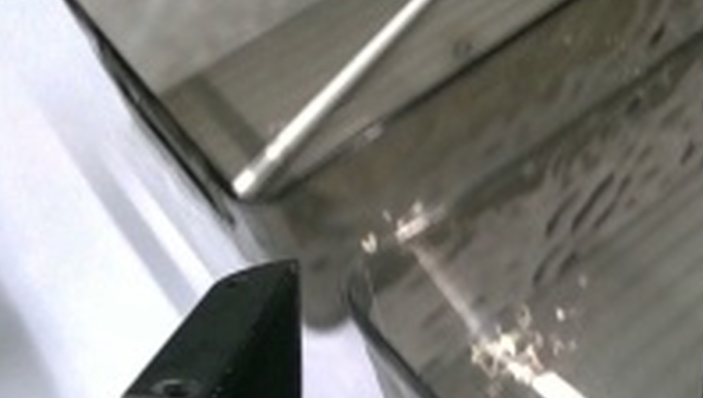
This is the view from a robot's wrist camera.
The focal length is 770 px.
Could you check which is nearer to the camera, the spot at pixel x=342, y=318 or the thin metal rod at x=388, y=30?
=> The spot at pixel x=342, y=318
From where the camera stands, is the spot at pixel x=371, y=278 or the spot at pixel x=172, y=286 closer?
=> The spot at pixel x=371, y=278
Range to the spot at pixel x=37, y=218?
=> About 13 in
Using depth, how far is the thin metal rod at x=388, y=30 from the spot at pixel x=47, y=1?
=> About 7 in
